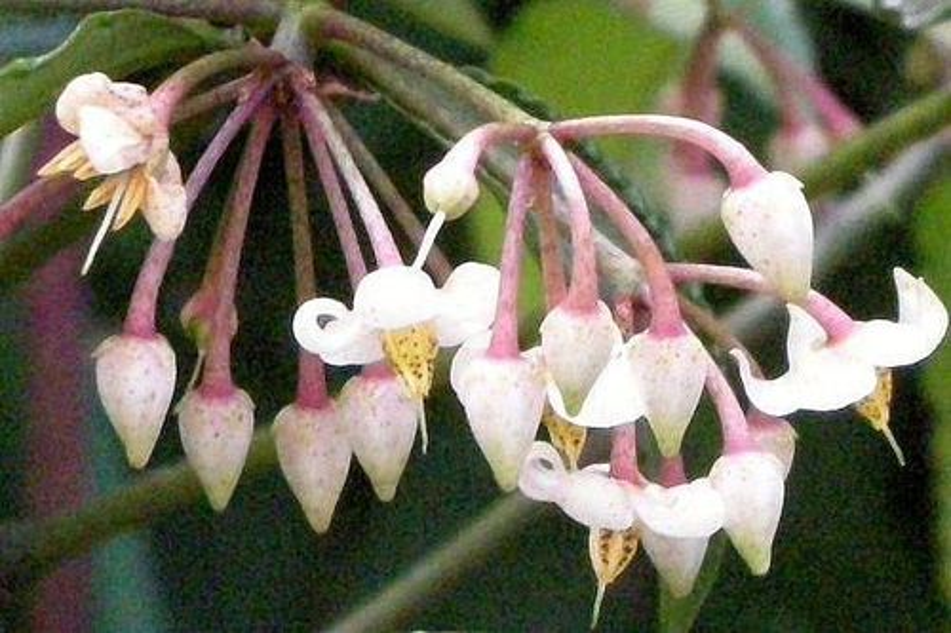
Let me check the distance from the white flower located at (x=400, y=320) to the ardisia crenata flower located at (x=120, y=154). Approximately 1.6 cm
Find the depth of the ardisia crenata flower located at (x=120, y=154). Approximately 16.1 cm
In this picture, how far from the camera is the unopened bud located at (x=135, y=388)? Approximately 17.3 cm
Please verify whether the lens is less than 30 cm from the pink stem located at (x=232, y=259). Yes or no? Yes
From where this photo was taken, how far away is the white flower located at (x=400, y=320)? Approximately 16.5 cm
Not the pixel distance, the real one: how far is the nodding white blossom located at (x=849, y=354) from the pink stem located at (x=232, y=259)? Approximately 3.2 cm
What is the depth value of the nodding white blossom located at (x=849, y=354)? Approximately 17.3 cm
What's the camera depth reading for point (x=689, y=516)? Approximately 16.9 cm
